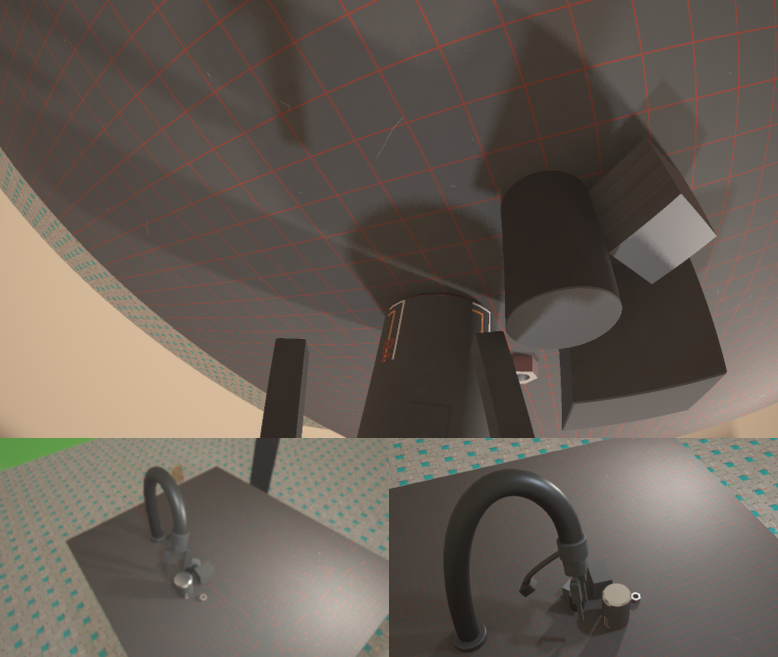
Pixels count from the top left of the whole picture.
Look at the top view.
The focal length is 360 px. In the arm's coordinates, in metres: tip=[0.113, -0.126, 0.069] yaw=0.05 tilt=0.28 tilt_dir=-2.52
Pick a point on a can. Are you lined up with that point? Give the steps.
Can: at (428, 370)
Where the gripper would land: (413, 229)
Gap right in the image ~ 0.019 m
Gap up in the image ~ -0.046 m
Image right, in the arm's axes = (cos(yaw), sin(yaw)) = (cos(0.05), sin(0.05)) = (0.999, 0.050)
Image up, in the arm's axes = (-sin(yaw), cos(yaw)) = (-0.050, 0.999)
Move = gap right * image right + gap up * image up = 0.019 * (0.999, 0.050) + (-0.046) * (-0.050, 0.999) = (0.021, -0.045) m
Goal = tip + move = (0.113, -0.126) + (0.021, -0.045) = (0.134, -0.171) m
Length of the move = sqrt(0.021**2 + (-0.045)**2) = 0.050 m
Lined up (within 0.02 m)? 0.050 >= 0.02, so no
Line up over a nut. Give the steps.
Nut: at (525, 368)
Where the gripper would land: (413, 229)
Gap right in the image ~ 0.099 m
Gap up in the image ~ -0.120 m
Image right, in the arm's axes = (cos(yaw), sin(yaw)) = (cos(0.05), sin(0.05)) = (0.999, 0.050)
Image up, in the arm's axes = (-sin(yaw), cos(yaw)) = (-0.050, 0.999)
Move = gap right * image right + gap up * image up = 0.099 * (0.999, 0.050) + (-0.120) * (-0.050, 0.999) = (0.105, -0.115) m
Goal = tip + move = (0.113, -0.126) + (0.105, -0.115) = (0.218, -0.241) m
Length of the move = sqrt(0.105**2 + (-0.115)**2) = 0.156 m
Lined up before the move (within 0.02 m)? 0.156 >= 0.02, so no
